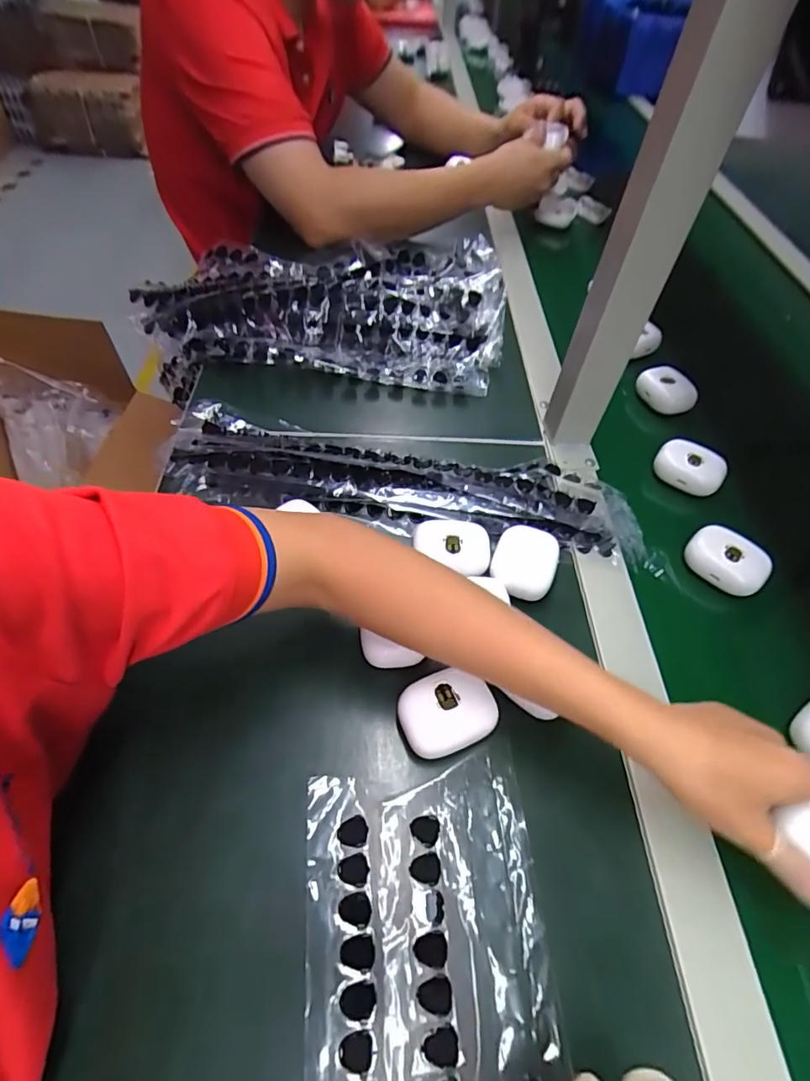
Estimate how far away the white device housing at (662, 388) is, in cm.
55.3
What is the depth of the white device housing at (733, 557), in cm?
41.3
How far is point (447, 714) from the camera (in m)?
0.310
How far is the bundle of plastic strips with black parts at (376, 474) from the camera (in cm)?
44.3
